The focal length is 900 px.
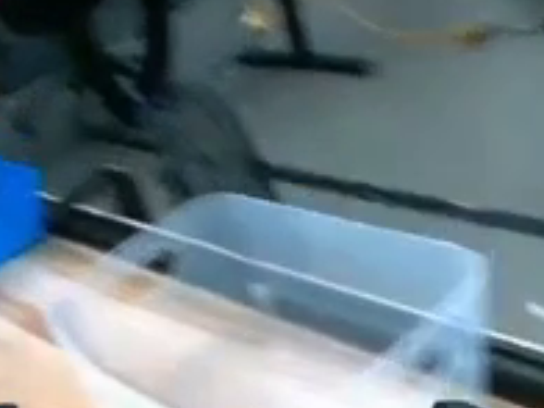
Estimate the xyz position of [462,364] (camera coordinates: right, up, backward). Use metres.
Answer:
(0.086, -0.075, -0.424)

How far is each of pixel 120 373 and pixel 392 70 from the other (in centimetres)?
266.6

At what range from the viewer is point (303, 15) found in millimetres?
3421

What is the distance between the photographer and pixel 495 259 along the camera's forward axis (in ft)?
6.677

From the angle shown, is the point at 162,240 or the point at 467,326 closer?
the point at 467,326

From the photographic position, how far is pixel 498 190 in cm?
229.1

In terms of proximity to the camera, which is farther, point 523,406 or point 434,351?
point 523,406

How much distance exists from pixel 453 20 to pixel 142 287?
2.705 meters

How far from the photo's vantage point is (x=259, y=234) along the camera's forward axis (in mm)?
525

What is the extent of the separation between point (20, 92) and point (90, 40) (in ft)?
1.245

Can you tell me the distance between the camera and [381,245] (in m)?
0.454

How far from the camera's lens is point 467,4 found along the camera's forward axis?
3.261 meters

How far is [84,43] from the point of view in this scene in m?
2.725

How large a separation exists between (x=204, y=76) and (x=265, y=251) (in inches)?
112.62

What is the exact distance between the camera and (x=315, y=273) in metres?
0.509

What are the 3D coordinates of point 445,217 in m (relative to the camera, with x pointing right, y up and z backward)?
(0.409, -0.039, -2.252)

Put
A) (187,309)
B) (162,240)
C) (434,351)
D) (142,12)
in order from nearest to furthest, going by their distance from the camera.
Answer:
(434,351) < (162,240) < (187,309) < (142,12)

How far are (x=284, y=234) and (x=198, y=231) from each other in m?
0.052

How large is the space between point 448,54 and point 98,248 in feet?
8.374

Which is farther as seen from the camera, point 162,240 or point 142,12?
point 142,12

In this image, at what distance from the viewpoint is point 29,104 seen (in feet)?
9.698

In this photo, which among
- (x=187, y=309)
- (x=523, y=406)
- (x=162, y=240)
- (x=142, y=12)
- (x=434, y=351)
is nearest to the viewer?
(x=434, y=351)

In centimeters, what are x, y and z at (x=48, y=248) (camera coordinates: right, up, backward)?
(-18.4, -3.6, -71.9)
